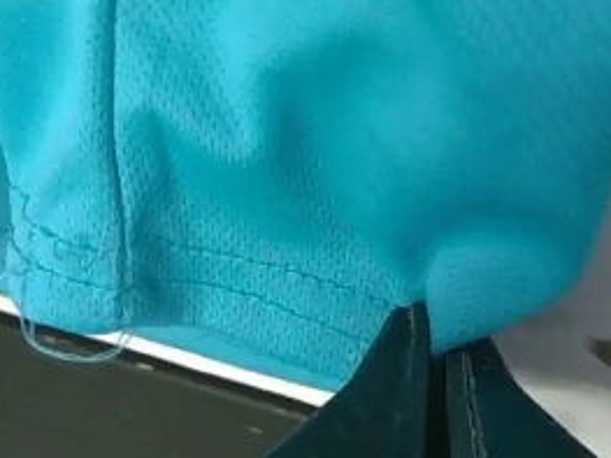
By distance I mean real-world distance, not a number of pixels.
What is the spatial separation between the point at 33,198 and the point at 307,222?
0.05 m

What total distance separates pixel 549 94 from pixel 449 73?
0.49 inches

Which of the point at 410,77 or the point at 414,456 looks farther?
the point at 410,77

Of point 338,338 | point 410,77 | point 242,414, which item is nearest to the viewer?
point 410,77

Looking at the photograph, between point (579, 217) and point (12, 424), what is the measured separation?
0.18 metres

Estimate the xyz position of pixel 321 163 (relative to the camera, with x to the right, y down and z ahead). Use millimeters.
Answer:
(3, -9, 133)

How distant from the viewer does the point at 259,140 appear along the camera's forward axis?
0.436 feet

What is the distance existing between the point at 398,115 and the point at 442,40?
0.01 m

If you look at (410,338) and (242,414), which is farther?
(242,414)

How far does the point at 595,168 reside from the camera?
4.42 inches

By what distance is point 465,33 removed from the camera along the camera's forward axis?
10.5 centimetres

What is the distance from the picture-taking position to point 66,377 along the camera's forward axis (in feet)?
0.73

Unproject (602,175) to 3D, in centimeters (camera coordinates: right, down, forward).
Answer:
(3.8, -0.7, 11.4)

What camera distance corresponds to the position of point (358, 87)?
0.397ft

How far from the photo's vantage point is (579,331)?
140mm

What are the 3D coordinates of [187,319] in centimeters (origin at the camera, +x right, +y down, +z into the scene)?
(-2.0, 1.5, 16.1)

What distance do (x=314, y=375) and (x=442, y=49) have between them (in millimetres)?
71

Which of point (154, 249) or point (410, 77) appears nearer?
point (410, 77)

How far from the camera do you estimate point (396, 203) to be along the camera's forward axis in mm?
126

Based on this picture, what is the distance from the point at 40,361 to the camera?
22.4 centimetres

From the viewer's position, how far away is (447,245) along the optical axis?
0.413 ft

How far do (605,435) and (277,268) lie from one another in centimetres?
6.2

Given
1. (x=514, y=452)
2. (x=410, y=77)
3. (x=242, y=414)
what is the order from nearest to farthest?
1. (x=514, y=452)
2. (x=410, y=77)
3. (x=242, y=414)
